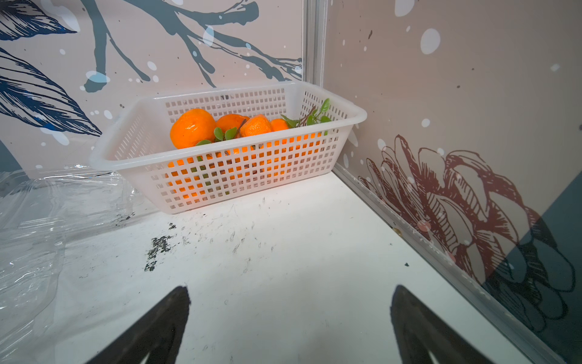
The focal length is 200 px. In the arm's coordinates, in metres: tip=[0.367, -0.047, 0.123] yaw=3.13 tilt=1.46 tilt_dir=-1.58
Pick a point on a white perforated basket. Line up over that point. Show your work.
White perforated basket: at (252, 176)
Going straight down, the gripper lands: below the image
Error right in the image ≈ -0.057 m
Error up in the image ≈ 0.194 m
Image right, in the arm's axes = (cos(yaw), sin(yaw)) = (cos(3.13), sin(3.13)) = (-1.000, 0.012)
Image up, in the arm's axes = (-sin(yaw), cos(yaw)) = (-0.012, -1.000)
Move = error right * image right + error up * image up = -0.057 * (-1.000, 0.012) + 0.194 * (-0.012, -1.000) = (0.055, -0.195) m
Goal = tip + move = (0.367, -0.047) + (0.055, -0.195) = (0.422, -0.242) m
Length of the move = sqrt(0.055^2 + (-0.195)^2) = 0.203 m
Lined up before moving (within 0.02 m)? 0.203 >= 0.02, so no
